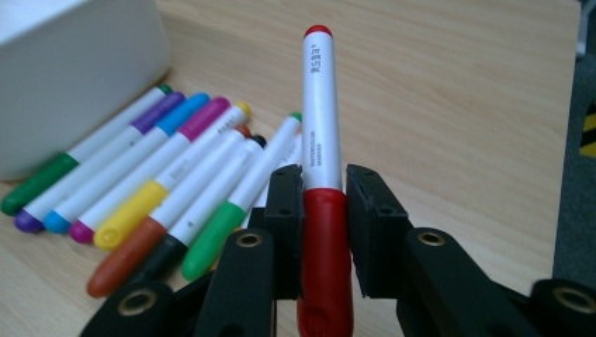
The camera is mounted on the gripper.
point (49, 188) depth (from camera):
19cm.
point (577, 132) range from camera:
106cm.
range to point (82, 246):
18cm.
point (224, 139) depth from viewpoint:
21cm.
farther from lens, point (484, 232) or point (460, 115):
Point (460, 115).
